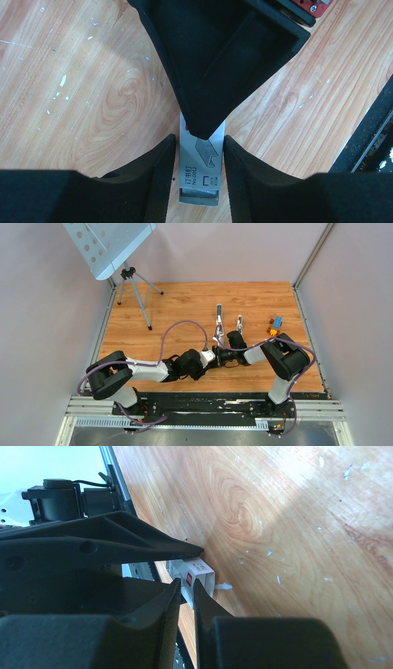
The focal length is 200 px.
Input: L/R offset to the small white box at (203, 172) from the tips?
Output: Right: 0.4 cm.
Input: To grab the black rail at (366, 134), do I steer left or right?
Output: Right.
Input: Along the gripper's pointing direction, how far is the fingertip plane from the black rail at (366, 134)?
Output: 1.0 cm.
